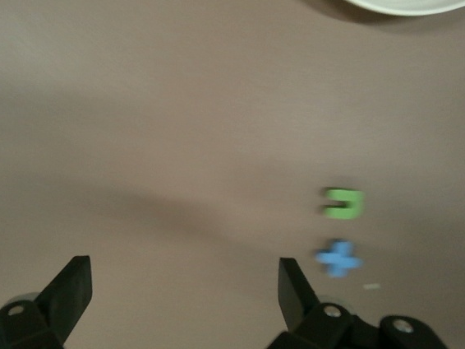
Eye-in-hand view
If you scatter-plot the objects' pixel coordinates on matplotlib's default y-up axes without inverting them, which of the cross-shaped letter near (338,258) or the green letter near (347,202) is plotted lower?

the green letter

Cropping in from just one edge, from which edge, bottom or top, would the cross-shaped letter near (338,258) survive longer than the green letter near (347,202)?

top

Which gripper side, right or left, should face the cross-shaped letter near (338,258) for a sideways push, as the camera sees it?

right

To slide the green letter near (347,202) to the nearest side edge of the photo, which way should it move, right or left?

right

